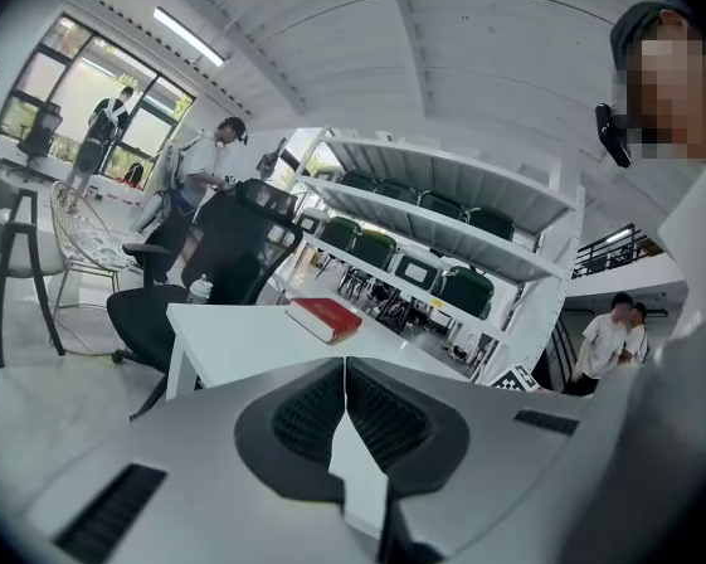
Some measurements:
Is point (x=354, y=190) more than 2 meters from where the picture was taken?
no
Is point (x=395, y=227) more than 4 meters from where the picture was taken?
no
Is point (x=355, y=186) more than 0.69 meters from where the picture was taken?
yes
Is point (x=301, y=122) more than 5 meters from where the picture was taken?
no
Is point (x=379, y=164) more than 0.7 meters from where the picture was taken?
yes
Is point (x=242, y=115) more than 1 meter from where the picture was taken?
yes
